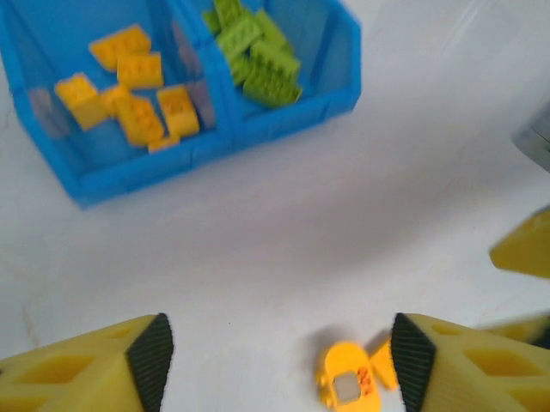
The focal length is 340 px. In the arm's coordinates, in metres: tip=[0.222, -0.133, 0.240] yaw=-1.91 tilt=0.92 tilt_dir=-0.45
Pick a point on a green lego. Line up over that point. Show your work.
Green lego: pixel (273, 36)
Where the gripper would land: (246, 361)
Offset right in the picture: about 0.021 m
Offset up in the picture: about 0.369 m
Picture right, in the arm's axes = (cos(yaw), sin(yaw)) = (cos(-1.91), sin(-1.91)) = (-0.333, -0.943)
Picture up, in the arm's axes = (-sin(yaw), cos(yaw)) = (0.943, -0.333)
Move = offset right * picture right + offset up * picture up = 0.021 * (-0.333, -0.943) + 0.369 * (0.943, -0.333) = (0.341, -0.143) m
Target = tip + move = (0.222, -0.133) + (0.341, -0.143) = (0.563, -0.276) m
Distance to move = sqrt(0.341^2 + (-0.143)^2) = 0.370 m
Lined up already (within 0.02 m)? 0.370 >= 0.02, so no
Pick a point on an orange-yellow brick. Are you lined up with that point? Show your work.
Orange-yellow brick: pixel (79, 94)
Where the gripper would land: (246, 361)
Offset right in the picture: about -0.180 m
Offset up in the picture: about 0.247 m
Picture right, in the arm's axes = (cos(yaw), sin(yaw)) = (cos(-1.91), sin(-1.91)) = (-0.333, -0.943)
Picture up, in the arm's axes = (-sin(yaw), cos(yaw)) = (0.943, -0.333)
Move = offset right * picture right + offset up * picture up = -0.180 * (-0.333, -0.943) + 0.247 * (0.943, -0.333) = (0.293, 0.087) m
Target = tip + move = (0.222, -0.133) + (0.293, 0.087) = (0.515, -0.046) m
Distance to move = sqrt(0.293^2 + 0.087^2) = 0.306 m
Lined up (within 0.02 m)? 0.306 >= 0.02, so no
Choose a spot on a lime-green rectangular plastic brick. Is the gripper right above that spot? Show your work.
Lime-green rectangular plastic brick: pixel (235, 39)
Where the gripper would land: (246, 361)
Offset right in the picture: about -0.025 m
Offset up in the picture: about 0.356 m
Picture right, in the arm's axes = (cos(yaw), sin(yaw)) = (cos(-1.91), sin(-1.91)) = (-0.333, -0.943)
Picture up, in the arm's axes = (-sin(yaw), cos(yaw)) = (0.943, -0.333)
Move = offset right * picture right + offset up * picture up = -0.025 * (-0.333, -0.943) + 0.356 * (0.943, -0.333) = (0.344, -0.095) m
Target = tip + move = (0.222, -0.133) + (0.344, -0.095) = (0.566, -0.228) m
Distance to move = sqrt(0.344^2 + (-0.095)^2) = 0.357 m
Lined up (within 0.02 m)? 0.357 >= 0.02, so no
